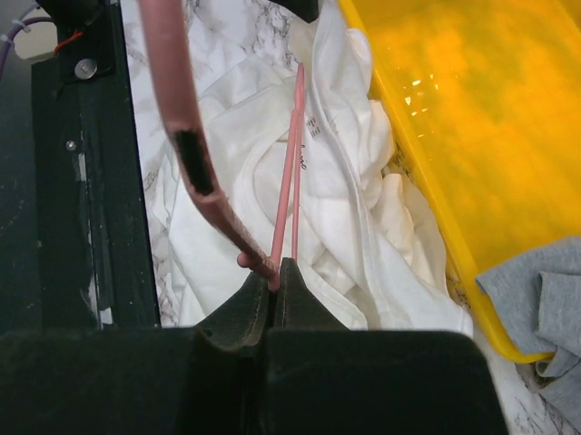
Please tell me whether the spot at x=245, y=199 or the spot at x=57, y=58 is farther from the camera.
spot at x=57, y=58
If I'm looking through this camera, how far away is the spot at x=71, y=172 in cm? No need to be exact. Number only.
41
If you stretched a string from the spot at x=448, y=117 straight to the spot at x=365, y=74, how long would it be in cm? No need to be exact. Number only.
12
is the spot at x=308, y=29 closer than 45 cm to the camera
Yes.
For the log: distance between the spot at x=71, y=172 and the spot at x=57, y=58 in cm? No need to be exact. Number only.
16
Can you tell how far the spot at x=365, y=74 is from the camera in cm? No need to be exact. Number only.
30
